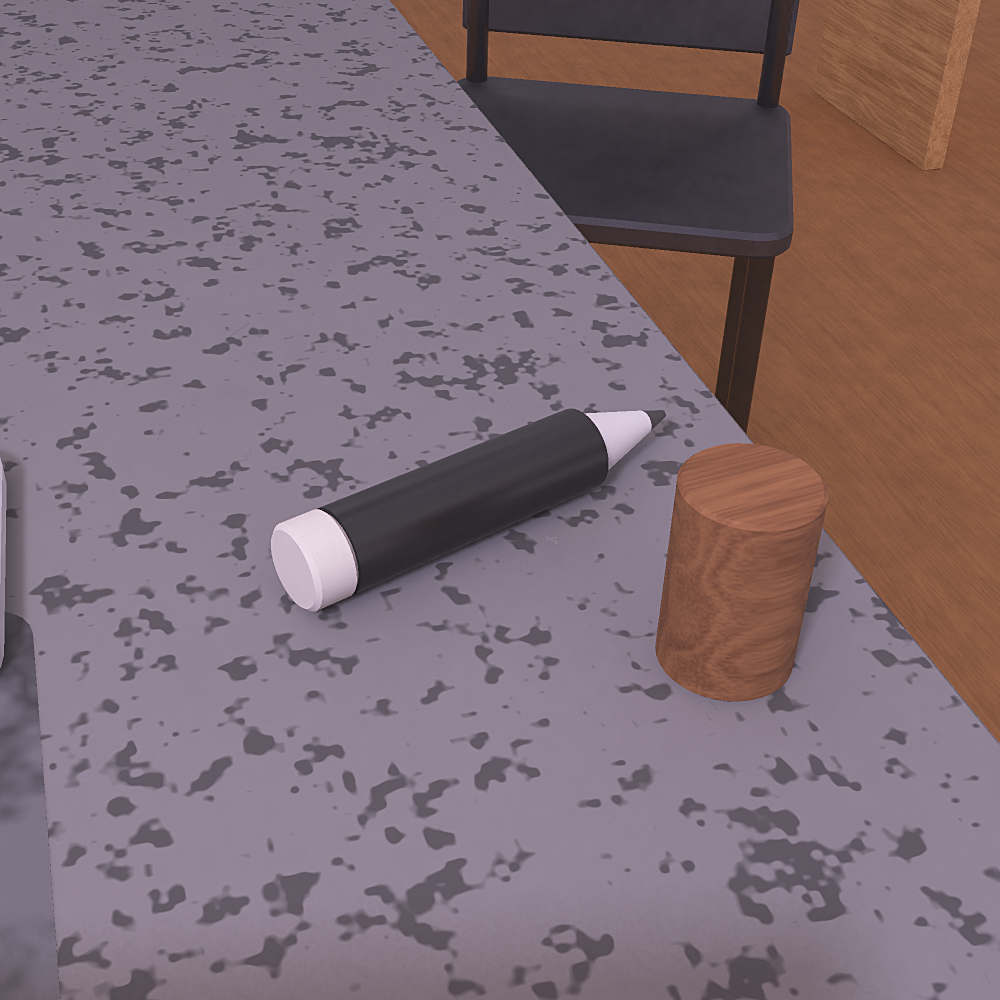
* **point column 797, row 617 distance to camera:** 250 mm.
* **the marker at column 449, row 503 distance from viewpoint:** 278 mm.
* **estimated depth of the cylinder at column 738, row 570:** 238 mm.
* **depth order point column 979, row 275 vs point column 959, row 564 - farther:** Point column 979, row 275.
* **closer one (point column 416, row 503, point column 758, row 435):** Point column 416, row 503.
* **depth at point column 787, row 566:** 239 mm.
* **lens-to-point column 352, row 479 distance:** 310 mm.
